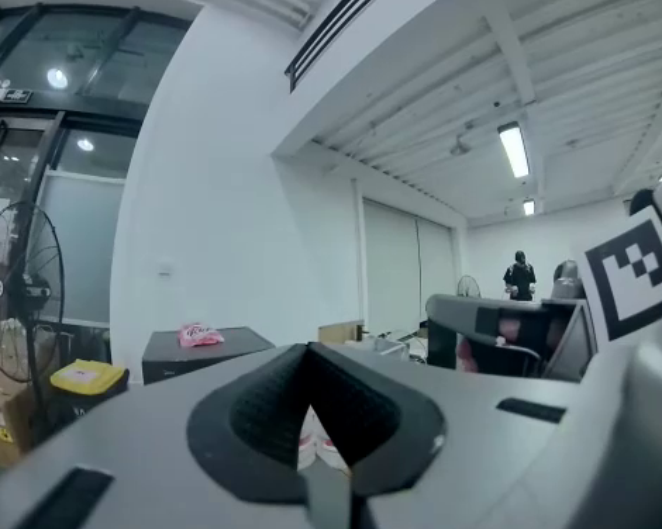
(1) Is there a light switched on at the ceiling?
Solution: Yes, it's lit.
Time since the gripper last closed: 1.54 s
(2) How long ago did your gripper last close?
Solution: 1.54 s ago
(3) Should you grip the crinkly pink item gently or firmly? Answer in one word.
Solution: Gently
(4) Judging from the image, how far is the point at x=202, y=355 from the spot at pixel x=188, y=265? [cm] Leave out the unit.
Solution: 83
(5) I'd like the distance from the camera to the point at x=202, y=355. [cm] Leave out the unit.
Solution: 78
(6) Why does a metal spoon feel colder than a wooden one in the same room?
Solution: Metal conducts heat away from your hand faster than wood does.
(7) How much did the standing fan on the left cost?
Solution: I can't tell the fan's price from a photo.
